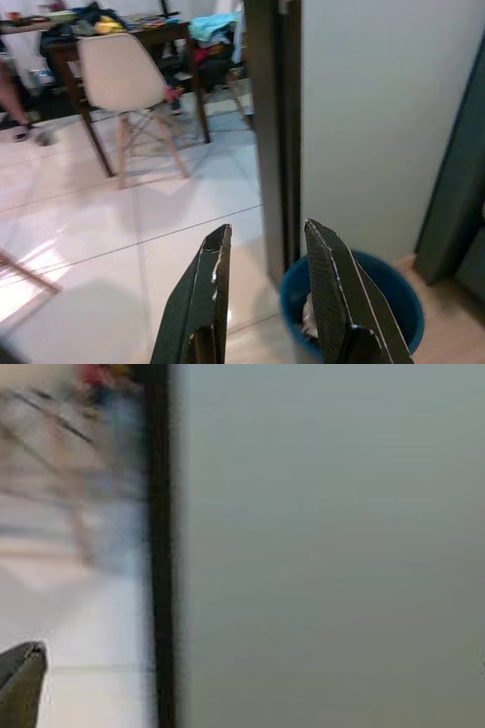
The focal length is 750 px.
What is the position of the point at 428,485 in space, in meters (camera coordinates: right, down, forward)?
(0.152, -0.049, 0.627)

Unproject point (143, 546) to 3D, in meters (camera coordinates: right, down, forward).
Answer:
(-0.085, 0.001, 0.636)

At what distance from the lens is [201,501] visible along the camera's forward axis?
0.61 metres

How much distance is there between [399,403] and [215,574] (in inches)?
8.19

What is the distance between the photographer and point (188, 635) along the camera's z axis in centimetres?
68.7

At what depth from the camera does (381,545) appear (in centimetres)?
65.4

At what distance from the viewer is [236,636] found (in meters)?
0.69

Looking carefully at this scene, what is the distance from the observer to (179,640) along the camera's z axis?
2.261 feet

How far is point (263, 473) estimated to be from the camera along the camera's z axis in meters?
0.60

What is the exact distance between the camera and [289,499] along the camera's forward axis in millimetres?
620

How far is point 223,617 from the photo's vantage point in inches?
26.76

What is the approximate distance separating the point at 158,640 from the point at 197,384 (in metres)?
0.25

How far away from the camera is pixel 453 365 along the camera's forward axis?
0.57m

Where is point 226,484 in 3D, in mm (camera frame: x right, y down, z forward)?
(-14, -49, 606)
